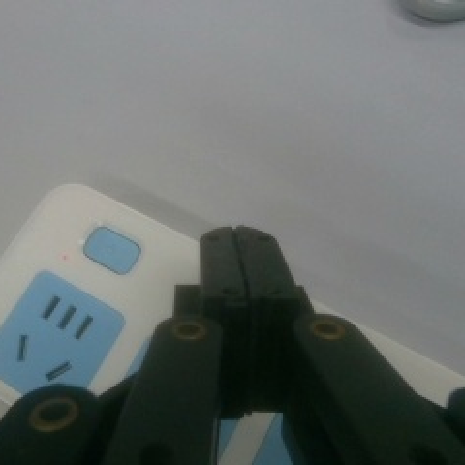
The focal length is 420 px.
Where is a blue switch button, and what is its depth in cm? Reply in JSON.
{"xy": [111, 247], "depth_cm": 13.6}
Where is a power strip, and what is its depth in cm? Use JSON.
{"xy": [70, 305], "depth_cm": 13.0}
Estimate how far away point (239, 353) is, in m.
0.082
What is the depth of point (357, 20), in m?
0.197
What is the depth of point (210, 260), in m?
0.095
